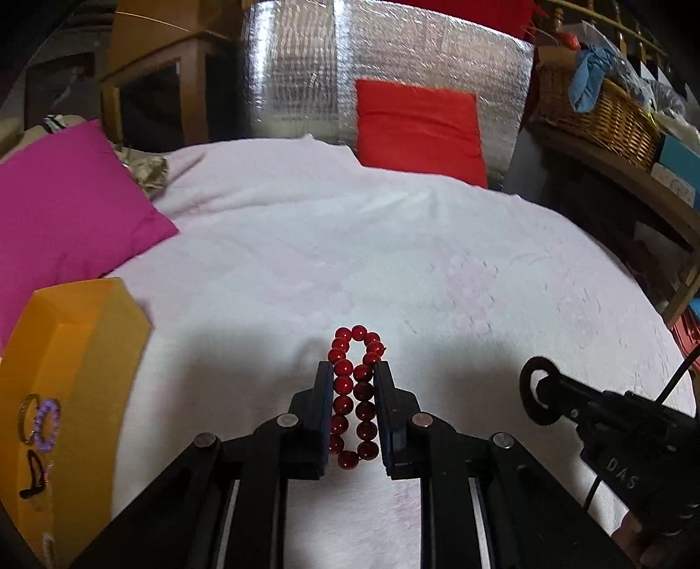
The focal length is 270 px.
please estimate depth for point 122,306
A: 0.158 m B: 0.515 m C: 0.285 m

A: 0.158 m

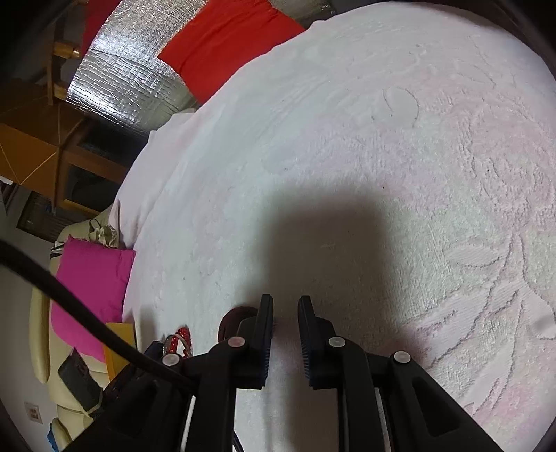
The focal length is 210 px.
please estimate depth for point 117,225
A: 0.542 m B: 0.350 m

A: 0.542 m

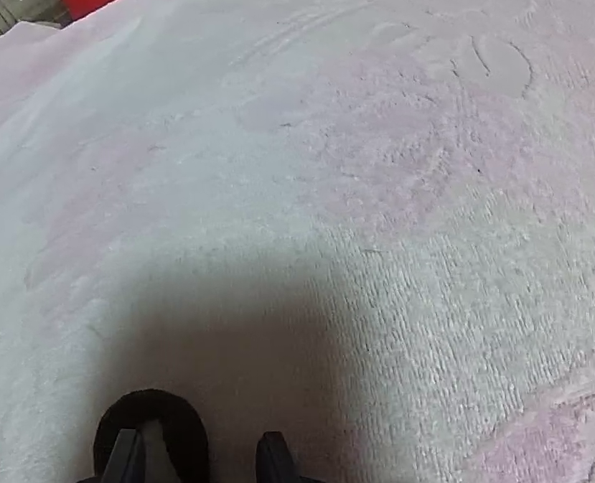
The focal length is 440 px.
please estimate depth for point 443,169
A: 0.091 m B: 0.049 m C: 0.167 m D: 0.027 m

C: 0.167 m

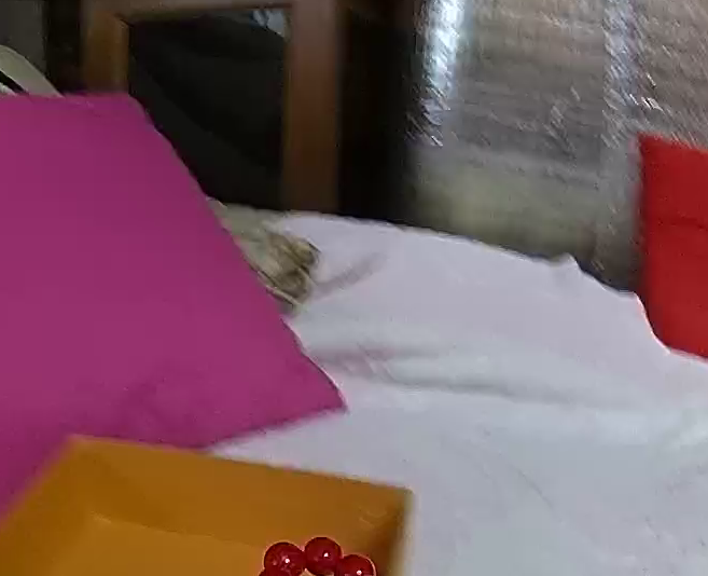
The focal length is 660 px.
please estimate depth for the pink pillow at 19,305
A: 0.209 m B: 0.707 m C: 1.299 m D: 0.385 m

D: 0.385 m

